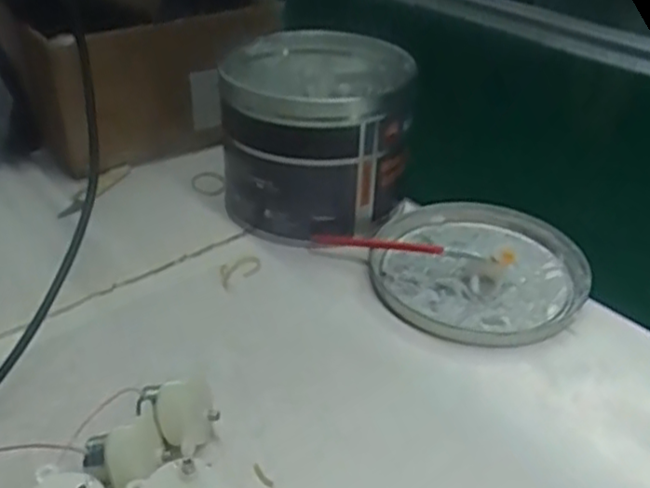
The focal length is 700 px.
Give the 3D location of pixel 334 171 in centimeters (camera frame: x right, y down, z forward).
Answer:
(0.6, -4.5, 43.0)

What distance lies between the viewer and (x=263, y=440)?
0.321 meters

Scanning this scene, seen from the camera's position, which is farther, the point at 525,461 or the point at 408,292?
the point at 408,292

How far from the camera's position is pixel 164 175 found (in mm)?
521

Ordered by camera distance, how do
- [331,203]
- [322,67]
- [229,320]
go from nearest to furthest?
[229,320]
[331,203]
[322,67]

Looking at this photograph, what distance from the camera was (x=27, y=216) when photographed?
1.556ft

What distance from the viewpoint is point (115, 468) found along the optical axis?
0.943 ft

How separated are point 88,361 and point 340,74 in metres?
0.288

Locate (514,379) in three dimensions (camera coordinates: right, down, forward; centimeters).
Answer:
(9.8, 7.0, 36.0)

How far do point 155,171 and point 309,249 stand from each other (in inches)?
6.01

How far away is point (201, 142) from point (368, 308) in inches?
8.90

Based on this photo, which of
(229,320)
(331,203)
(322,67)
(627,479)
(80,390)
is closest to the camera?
(627,479)

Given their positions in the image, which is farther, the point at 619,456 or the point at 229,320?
the point at 229,320

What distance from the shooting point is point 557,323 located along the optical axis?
1.275 feet

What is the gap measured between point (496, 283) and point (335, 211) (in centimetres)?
10.9

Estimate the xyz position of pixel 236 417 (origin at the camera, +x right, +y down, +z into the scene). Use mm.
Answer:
(-42, 83, 332)

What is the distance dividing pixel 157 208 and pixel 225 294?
0.096m

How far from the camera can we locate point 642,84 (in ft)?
2.572

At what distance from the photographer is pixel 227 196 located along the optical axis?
0.494 meters

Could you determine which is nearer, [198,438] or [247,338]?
[198,438]

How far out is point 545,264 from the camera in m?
0.446

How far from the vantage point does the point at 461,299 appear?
41.4cm

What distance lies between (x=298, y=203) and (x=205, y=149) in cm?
14.1
